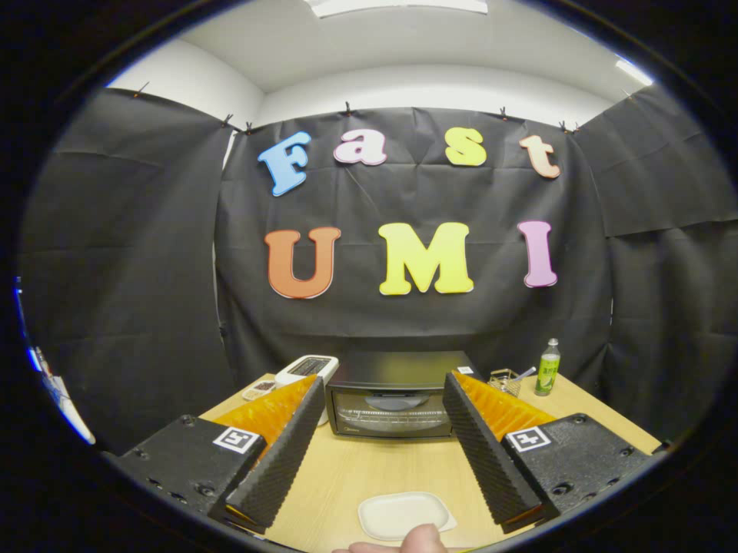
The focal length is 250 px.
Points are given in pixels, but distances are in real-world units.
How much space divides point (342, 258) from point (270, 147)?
76.8 cm

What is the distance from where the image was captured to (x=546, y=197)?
2.685ft

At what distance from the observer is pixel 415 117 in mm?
935

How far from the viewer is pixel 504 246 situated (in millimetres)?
835

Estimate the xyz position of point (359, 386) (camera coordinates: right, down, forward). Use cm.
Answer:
(-2.2, 24.4, 43.5)

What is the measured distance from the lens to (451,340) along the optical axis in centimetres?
82.3

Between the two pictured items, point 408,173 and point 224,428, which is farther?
point 408,173

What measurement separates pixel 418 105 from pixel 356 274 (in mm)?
1112

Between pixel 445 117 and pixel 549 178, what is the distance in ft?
1.988

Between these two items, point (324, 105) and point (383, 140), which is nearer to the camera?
point (383, 140)

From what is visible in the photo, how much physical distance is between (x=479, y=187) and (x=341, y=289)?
0.726 meters

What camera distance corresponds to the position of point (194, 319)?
0.769 metres

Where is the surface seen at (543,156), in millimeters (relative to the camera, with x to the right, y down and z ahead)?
(840, -690, 835)

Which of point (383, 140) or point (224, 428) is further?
point (383, 140)

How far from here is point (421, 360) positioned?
58.3 centimetres

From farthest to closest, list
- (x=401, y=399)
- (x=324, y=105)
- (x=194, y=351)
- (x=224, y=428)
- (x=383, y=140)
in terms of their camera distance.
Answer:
1. (x=324, y=105)
2. (x=383, y=140)
3. (x=194, y=351)
4. (x=401, y=399)
5. (x=224, y=428)

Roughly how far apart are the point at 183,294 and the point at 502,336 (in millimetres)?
1215

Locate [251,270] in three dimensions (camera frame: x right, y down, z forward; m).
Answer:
(-0.474, -0.028, 0.919)

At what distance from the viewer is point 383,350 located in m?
0.847

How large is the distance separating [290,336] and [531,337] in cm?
93.7

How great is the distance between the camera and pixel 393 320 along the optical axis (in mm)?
858

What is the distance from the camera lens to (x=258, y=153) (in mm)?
985

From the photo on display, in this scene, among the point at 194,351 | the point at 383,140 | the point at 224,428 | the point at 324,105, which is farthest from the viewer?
the point at 324,105
